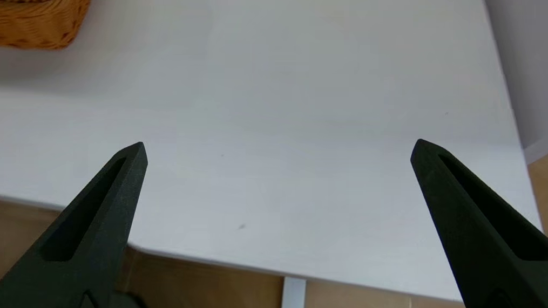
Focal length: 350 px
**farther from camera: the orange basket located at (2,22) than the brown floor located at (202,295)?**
no

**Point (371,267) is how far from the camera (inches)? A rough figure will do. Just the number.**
12

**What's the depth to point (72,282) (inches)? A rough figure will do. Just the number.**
3

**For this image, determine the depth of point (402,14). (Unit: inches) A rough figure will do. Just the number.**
20

